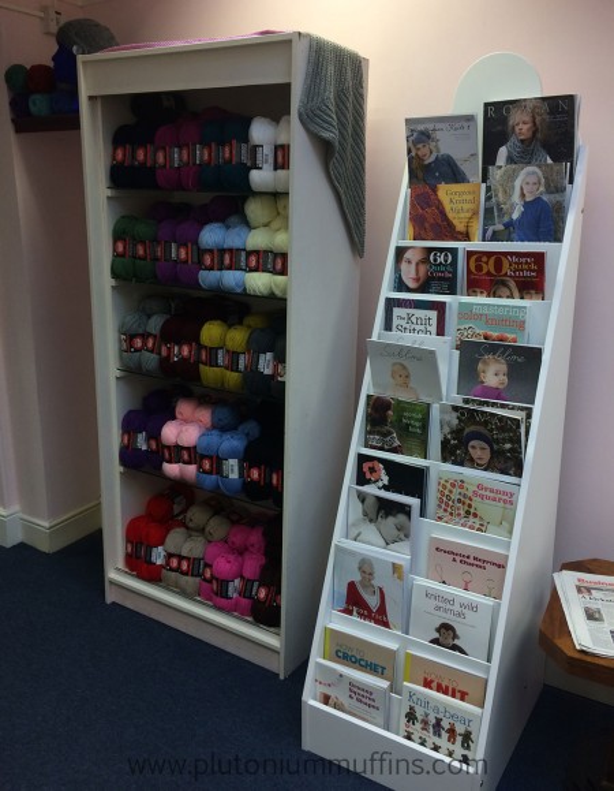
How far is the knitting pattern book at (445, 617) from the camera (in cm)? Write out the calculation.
Edges: (411, 605), (492, 632)
True span ~ 21.9 cm
Span in the image = sqrt((492 - 411)**2 + (632 - 605)**2) = 85 px
Focal length ~ 700 px
Distance from the camera = focal length * true span / span in the image = 700 * 21.9 / 85 = 180.4 cm
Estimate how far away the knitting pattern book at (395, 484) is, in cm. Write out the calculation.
Edges: (355, 474), (426, 490)
True span ~ 19.6 cm
Span in the image = sqrt((426 - 355)**2 + (490 - 474)**2) = 73 px
Distance from the camera = focal length * true span / span in the image = 700 * 19.6 / 73 = 187.9 cm
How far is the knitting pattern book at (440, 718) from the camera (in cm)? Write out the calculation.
Edges: (400, 710), (478, 737)
True span ~ 21.1 cm
Span in the image = sqrt((478 - 400)**2 + (737 - 710)**2) = 83 px
Distance from the camera = focal length * true span / span in the image = 700 * 21.1 / 83 = 178.0 cm
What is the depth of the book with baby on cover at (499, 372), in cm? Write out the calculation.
Edges: (458, 366), (539, 376)
True span ~ 20.4 cm
Span in the image = sqrt((539 - 458)**2 + (376 - 366)**2) = 82 px
Distance from the camera = focal length * true span / span in the image = 700 * 20.4 / 82 = 174.1 cm
